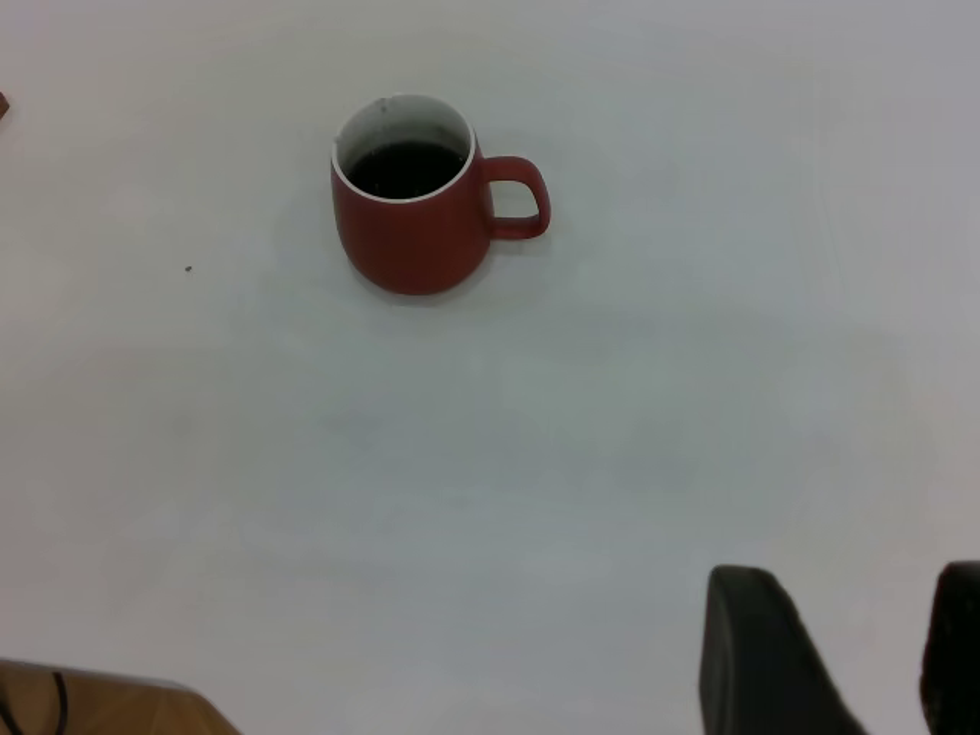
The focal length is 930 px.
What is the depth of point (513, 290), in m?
0.585
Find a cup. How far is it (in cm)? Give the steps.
Pixel: (411, 215)
Edge pixels: (376, 102), (475, 267)
Apparent size = √((475 - 376)² + (267 - 102)²) = 192 px
Real size ≈ 11.2 cm
Depth = focal length · real size / apparent size = 930 · 11.2 / 192 = 54.2 cm
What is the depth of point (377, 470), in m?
0.523
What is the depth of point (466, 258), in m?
0.560
